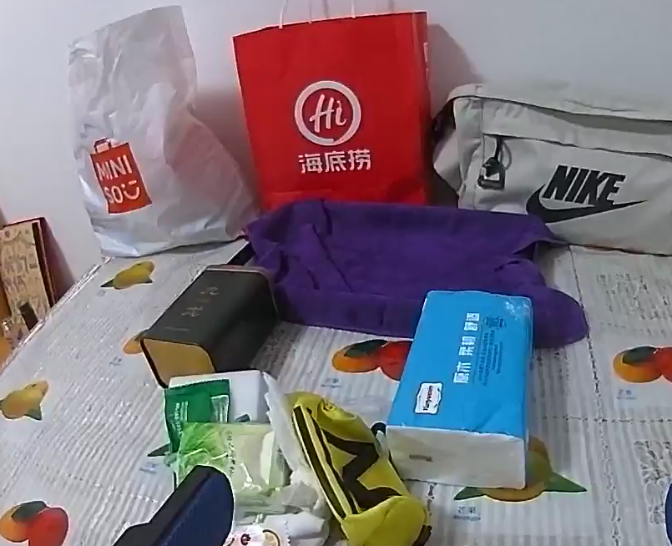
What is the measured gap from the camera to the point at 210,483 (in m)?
0.102

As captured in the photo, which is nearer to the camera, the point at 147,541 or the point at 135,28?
the point at 147,541

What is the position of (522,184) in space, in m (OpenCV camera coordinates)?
(0.214, -0.107, 0.566)

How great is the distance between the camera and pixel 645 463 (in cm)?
29.4

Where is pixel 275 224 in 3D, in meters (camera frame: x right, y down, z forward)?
(-0.078, -0.063, 0.660)

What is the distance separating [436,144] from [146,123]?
1.242 ft

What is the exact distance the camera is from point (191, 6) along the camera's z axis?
2.309 ft

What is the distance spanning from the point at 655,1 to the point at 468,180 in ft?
1.298

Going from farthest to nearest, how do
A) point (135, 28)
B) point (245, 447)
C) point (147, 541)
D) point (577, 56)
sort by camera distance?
1. point (577, 56)
2. point (135, 28)
3. point (245, 447)
4. point (147, 541)

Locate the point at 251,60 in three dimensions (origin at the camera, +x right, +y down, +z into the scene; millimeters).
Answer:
(-118, -270, 617)

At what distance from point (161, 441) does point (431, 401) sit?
0.237 meters

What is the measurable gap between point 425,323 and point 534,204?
0.268m

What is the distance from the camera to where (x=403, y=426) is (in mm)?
307

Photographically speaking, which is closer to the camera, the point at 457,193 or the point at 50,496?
the point at 50,496

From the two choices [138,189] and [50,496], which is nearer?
[50,496]

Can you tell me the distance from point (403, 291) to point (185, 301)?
0.721 feet

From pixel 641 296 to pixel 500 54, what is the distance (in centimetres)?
39.5

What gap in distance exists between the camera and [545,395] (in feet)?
1.230

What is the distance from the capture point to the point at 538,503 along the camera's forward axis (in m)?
0.291

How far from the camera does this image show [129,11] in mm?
723

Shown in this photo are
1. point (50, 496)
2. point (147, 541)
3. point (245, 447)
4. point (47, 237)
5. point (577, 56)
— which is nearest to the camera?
point (147, 541)

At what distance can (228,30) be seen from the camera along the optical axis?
2.344ft

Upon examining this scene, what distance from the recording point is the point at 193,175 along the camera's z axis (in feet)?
2.130
